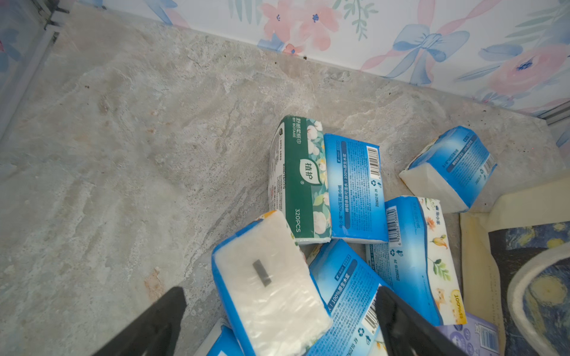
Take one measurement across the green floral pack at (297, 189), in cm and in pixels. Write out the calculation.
Real size ~ 13.9 cm
Endpoints: (291, 116), (302, 244)
Size in pixels = sqrt((302 - 291)**2 + (244 - 116)**2) = 128 px
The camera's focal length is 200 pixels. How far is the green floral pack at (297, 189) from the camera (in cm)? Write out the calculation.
Distance from the camera = focal length * real size / size in pixels = 200 * 13.9 / 128 = 21.7 cm
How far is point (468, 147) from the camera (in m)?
0.33
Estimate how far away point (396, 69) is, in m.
0.45
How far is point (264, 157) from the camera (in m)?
0.32
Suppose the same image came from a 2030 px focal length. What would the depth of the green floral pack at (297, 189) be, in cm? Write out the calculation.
Distance from the camera = focal length * real size / size in pixels = 2030 * 13.9 / 128 = 220.4 cm
